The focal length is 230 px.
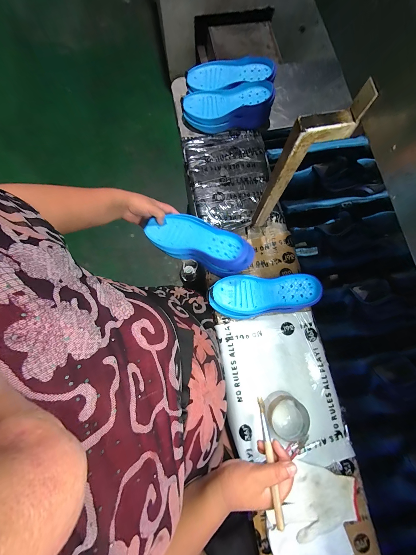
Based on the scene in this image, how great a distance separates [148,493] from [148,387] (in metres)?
0.091

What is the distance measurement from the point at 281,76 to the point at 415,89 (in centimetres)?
63.3

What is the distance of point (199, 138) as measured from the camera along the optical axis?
672 millimetres

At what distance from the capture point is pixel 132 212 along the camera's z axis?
51.5 cm

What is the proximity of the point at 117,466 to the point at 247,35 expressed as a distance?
162.2 centimetres

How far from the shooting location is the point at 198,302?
1.947ft

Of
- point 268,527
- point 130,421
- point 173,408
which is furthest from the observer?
point 268,527

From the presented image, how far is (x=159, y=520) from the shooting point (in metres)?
0.219

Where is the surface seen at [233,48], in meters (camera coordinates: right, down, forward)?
(0.128, -1.127, 1.114)

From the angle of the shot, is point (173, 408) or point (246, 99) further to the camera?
point (246, 99)

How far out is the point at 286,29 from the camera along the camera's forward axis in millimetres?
1272

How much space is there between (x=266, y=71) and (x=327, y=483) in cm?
105.1

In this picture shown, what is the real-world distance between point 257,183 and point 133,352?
57.5 cm

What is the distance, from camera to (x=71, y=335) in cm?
17.9

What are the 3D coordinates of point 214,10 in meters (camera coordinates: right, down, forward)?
(0.034, -1.343, 1.140)

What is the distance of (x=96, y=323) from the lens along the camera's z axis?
208 millimetres

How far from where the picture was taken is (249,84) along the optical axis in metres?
0.642

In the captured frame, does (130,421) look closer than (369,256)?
Yes

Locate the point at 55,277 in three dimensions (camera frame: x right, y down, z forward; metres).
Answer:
(-0.135, 0.000, 0.201)

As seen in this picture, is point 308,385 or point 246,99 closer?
point 308,385

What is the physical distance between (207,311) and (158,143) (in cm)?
155.1

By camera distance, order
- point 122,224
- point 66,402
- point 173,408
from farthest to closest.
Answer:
point 122,224
point 173,408
point 66,402

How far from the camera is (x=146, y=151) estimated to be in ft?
5.439
